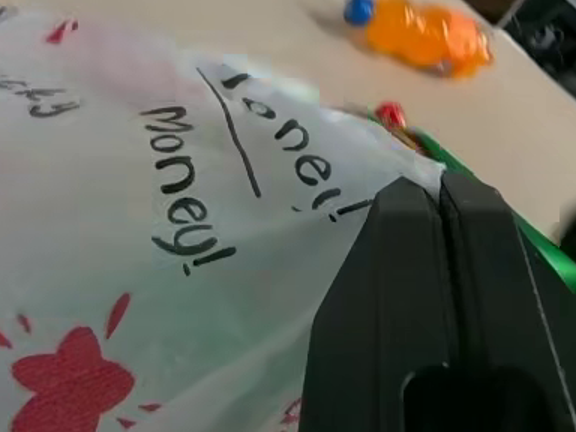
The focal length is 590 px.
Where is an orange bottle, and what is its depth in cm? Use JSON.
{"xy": [429, 36], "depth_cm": 49.6}
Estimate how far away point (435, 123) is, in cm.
49.2
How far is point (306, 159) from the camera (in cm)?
11.4
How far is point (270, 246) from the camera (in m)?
0.104
